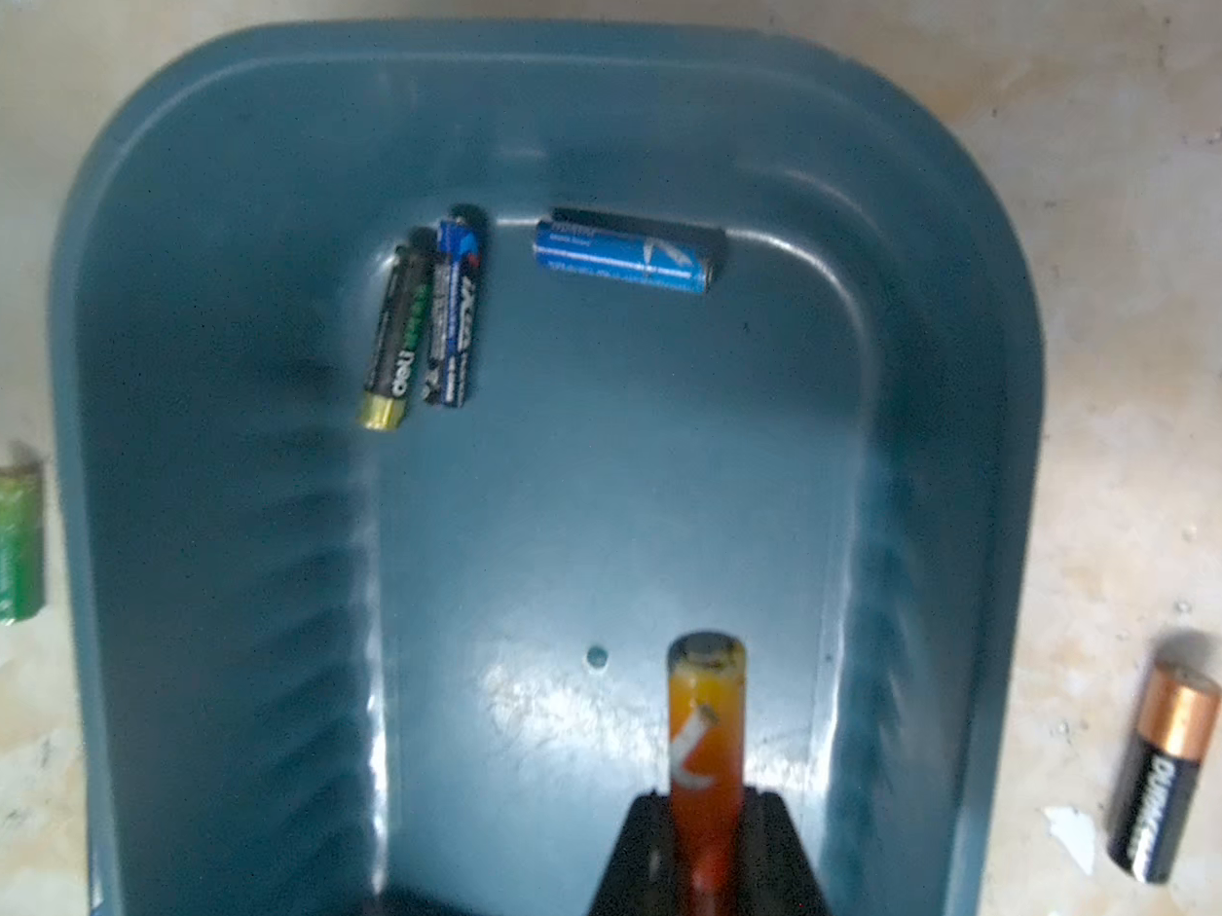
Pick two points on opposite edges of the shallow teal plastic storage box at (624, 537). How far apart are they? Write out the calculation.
Actual span ≈ 16.1 cm
Opposite edges: (65, 537), (1027, 537)
Apparent span = 1027 - 65 = 962 px
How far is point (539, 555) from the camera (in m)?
0.174
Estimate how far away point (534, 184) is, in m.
0.150
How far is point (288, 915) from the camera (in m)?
0.167
